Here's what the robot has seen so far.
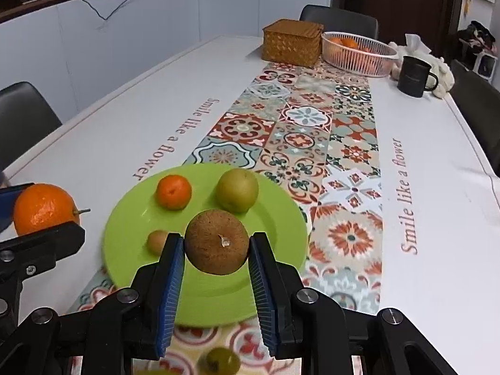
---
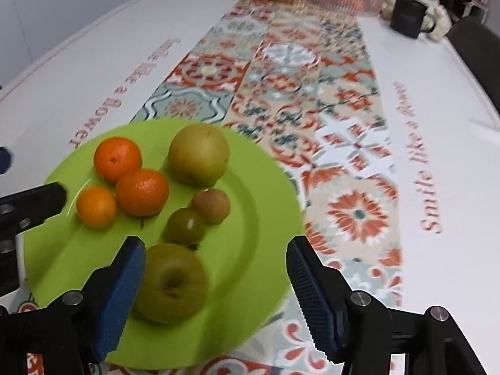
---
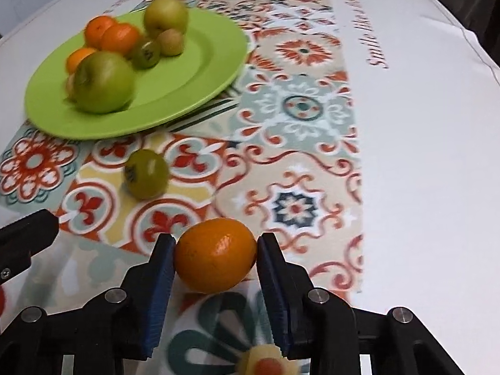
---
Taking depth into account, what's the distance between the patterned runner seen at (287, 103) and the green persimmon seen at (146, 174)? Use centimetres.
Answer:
12.5 centimeters.
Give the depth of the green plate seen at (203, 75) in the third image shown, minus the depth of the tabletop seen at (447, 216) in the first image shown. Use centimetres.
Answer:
-9.1 centimeters.
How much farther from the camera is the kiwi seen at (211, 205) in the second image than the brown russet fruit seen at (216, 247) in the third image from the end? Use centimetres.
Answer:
10.0 centimeters.
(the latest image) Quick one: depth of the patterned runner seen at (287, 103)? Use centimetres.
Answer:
22.1 centimeters.
